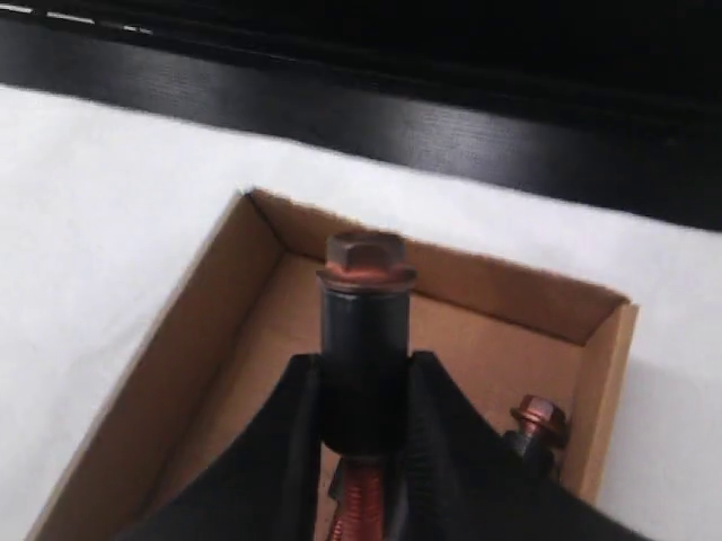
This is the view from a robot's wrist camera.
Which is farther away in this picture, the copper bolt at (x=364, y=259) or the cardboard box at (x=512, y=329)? the cardboard box
